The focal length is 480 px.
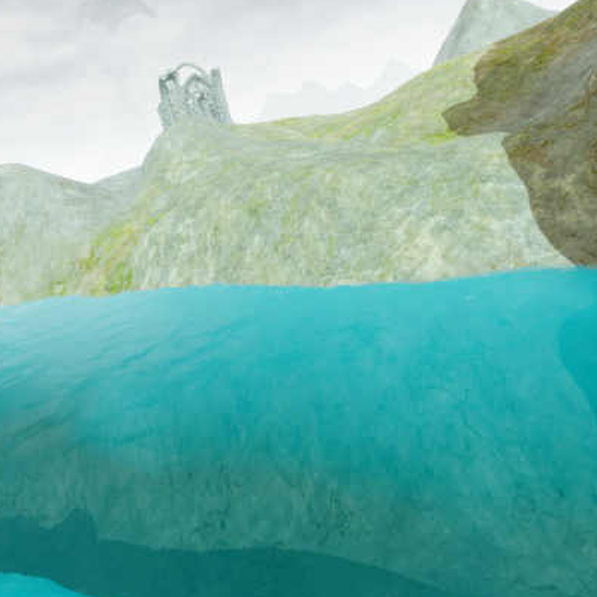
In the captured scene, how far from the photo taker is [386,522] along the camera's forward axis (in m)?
13.7

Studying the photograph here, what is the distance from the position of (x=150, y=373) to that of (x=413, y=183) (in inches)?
508

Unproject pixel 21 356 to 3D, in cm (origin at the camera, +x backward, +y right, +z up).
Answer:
(-2415, -1474, -306)

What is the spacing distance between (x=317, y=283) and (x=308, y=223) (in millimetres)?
2941

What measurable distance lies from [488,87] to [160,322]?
20.2 metres

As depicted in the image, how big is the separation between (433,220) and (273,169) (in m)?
8.84

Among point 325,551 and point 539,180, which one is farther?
point 539,180

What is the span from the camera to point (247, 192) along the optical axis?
2218cm

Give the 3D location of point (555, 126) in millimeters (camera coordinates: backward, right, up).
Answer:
(-17404, 8828, 6086)

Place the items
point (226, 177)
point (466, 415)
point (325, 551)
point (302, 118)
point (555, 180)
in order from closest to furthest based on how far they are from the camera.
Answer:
point (466, 415)
point (325, 551)
point (555, 180)
point (226, 177)
point (302, 118)

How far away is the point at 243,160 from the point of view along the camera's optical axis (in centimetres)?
2670

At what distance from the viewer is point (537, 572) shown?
38.5ft

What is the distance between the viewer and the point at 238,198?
22.2 meters

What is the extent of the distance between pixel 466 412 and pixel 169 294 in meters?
14.1

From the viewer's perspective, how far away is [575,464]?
1272 centimetres

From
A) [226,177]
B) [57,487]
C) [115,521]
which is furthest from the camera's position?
[226,177]

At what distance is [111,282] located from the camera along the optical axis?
78.2ft

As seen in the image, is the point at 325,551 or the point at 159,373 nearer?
the point at 325,551

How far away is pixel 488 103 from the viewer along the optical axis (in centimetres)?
2416

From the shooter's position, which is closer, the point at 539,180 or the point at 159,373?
the point at 539,180

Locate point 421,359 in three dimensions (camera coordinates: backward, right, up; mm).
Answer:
(-14702, 3459, -1704)

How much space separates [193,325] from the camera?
812 inches

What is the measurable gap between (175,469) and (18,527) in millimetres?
9213
